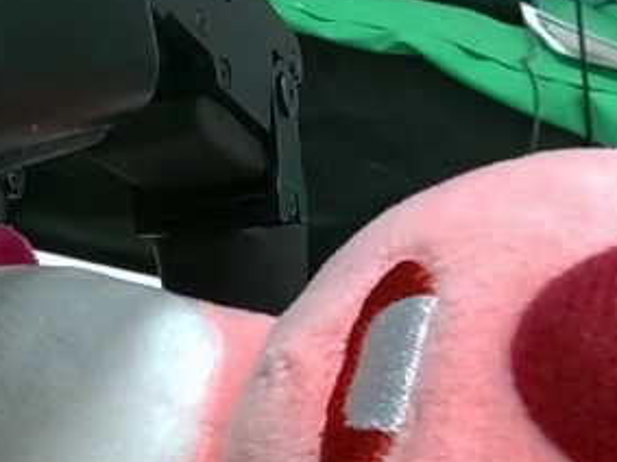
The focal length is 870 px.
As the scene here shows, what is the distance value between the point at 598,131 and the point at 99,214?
17.29 inches

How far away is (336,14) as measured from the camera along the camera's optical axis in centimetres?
75.7

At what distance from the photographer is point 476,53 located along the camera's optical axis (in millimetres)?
775

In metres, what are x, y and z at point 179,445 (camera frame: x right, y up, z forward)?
(-0.014, -0.023, 0.089)

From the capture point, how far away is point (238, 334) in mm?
100

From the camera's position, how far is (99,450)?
8.9cm

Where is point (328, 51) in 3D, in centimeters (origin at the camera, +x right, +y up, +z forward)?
(1.3, 14.4, 73.3)

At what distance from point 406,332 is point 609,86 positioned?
77.2 cm

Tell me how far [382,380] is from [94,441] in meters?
0.032

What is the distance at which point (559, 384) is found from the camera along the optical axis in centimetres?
7.3

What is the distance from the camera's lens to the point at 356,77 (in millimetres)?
740

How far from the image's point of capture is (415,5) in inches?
36.70

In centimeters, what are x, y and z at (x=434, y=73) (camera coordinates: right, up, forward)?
(10.0, 12.7, 74.8)

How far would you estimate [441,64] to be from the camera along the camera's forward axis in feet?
2.452

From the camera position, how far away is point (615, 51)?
961mm

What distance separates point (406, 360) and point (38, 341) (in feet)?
0.142
